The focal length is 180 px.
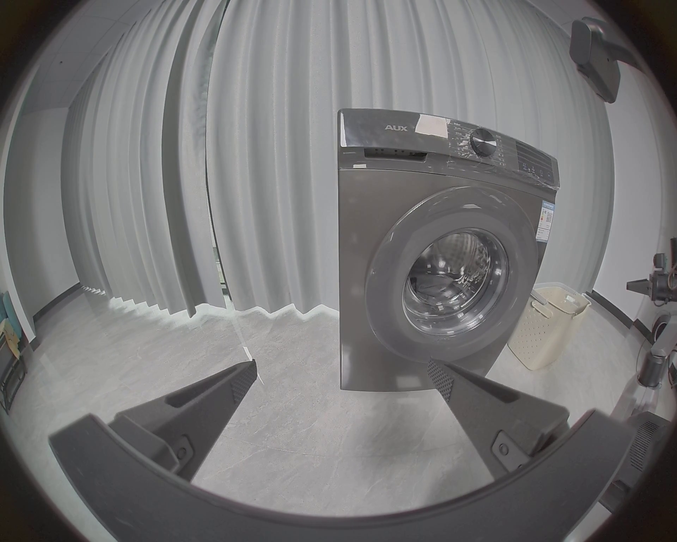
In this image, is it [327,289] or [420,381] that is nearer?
[420,381]

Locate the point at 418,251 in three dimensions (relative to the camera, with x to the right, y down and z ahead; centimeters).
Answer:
(17.4, -4.1, 37.1)

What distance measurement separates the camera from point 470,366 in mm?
518

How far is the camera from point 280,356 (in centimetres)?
77.7

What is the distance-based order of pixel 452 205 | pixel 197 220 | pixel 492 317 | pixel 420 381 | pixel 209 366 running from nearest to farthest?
1. pixel 452 205
2. pixel 492 317
3. pixel 420 381
4. pixel 209 366
5. pixel 197 220

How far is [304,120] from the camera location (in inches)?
27.58

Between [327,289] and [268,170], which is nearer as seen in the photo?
[268,170]

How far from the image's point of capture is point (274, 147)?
2.487 ft

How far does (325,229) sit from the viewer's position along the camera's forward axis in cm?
89.4

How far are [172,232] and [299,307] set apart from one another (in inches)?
32.42

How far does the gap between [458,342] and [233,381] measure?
60.4 centimetres

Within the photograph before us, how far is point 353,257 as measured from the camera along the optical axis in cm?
39.7

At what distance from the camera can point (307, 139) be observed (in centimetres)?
74.8

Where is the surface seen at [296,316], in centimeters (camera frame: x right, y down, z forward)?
(-24.0, 27.5, 106.4)

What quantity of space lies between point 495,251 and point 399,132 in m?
0.37

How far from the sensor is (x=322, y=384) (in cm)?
64.9

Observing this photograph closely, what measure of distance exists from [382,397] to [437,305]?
0.40 m

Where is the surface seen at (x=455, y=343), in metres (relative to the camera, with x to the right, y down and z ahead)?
(0.361, 0.223, 0.476)

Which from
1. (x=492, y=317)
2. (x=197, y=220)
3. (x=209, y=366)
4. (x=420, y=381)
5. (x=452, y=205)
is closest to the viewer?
(x=452, y=205)

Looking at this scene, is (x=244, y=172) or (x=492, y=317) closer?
(x=492, y=317)

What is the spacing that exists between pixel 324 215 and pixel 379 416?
87.1 centimetres

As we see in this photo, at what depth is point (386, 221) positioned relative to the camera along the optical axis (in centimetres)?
35.9

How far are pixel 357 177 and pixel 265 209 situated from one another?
682mm
